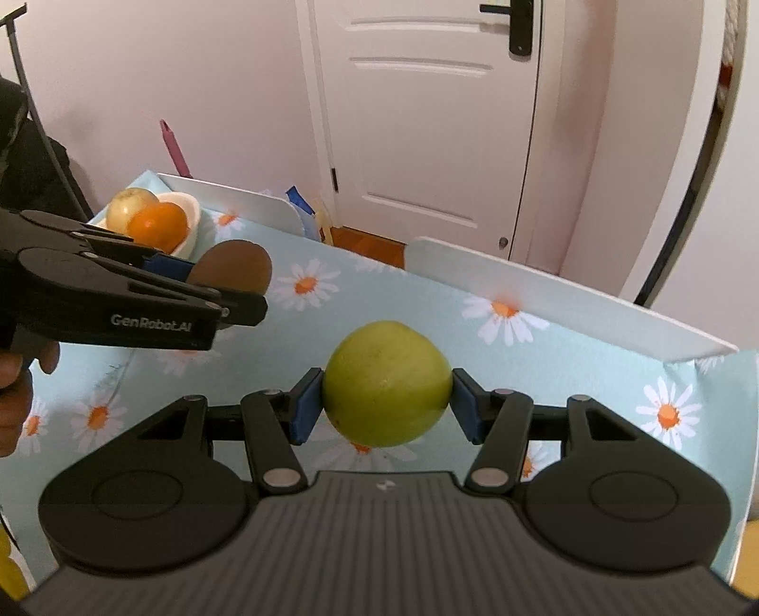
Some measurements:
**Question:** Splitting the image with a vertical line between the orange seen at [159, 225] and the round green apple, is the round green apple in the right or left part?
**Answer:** Right.

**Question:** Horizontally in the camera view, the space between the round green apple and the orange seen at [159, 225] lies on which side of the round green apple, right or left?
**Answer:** Left.

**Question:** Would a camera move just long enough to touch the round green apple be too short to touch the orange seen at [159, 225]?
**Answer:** Yes.

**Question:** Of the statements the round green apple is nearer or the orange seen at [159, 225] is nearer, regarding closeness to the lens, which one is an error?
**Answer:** The orange is nearer.

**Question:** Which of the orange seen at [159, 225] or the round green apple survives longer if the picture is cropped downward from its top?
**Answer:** The round green apple.

